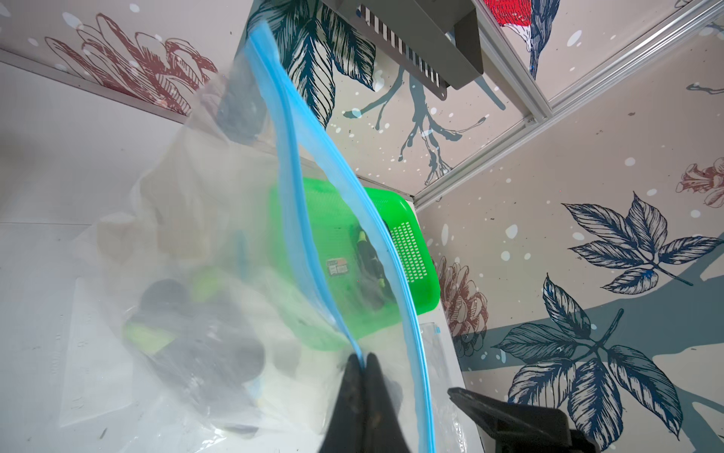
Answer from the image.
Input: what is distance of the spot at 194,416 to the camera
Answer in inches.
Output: Its depth is about 11.7 inches.
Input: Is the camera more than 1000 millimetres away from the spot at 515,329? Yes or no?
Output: no
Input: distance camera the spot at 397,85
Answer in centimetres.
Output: Looks like 53.4 centimetres.
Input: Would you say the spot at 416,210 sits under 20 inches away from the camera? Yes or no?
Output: no
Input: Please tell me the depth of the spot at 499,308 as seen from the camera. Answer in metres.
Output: About 0.656 metres.
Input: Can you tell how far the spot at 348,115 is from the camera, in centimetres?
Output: Estimated at 57.5 centimetres.
